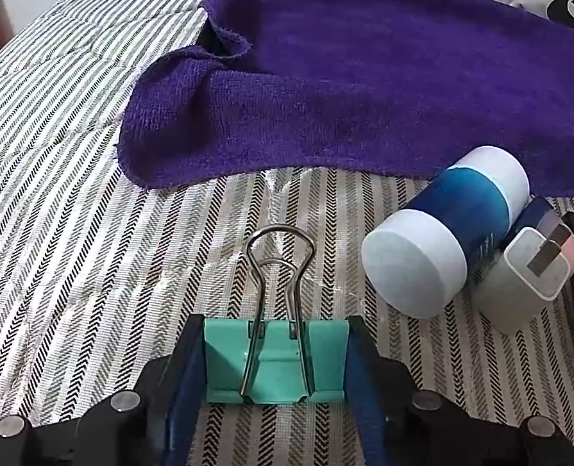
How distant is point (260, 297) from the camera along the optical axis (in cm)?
13.5

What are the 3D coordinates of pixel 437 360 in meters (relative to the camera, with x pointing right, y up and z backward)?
(0.052, -0.044, -0.124)

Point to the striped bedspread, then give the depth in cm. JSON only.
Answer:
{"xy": [24, 263], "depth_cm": 13.4}

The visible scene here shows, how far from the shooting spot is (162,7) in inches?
11.06

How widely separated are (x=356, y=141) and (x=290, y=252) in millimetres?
57

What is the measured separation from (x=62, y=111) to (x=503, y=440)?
0.242 m

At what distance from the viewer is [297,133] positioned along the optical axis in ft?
0.534

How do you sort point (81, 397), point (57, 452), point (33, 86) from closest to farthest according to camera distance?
point (57, 452)
point (81, 397)
point (33, 86)

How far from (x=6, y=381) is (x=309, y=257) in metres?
0.121

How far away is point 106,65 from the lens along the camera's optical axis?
0.731ft

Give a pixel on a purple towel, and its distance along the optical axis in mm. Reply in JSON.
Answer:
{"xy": [377, 70], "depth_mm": 224}

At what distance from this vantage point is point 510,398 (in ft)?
0.380

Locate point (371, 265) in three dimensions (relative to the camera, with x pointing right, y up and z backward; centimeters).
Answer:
(2.9, -1.1, -13.4)

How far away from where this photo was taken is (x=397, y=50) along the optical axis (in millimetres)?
246

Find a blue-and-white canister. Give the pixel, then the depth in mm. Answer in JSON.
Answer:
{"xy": [447, 231], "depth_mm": 115}

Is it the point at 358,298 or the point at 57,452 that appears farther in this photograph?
the point at 358,298

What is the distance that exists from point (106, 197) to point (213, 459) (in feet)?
0.372

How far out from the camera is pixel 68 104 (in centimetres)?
19.5

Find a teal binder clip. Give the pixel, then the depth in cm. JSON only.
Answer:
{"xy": [274, 359], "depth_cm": 10.9}

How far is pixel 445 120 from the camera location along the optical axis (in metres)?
0.156

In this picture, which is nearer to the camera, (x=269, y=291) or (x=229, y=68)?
(x=269, y=291)
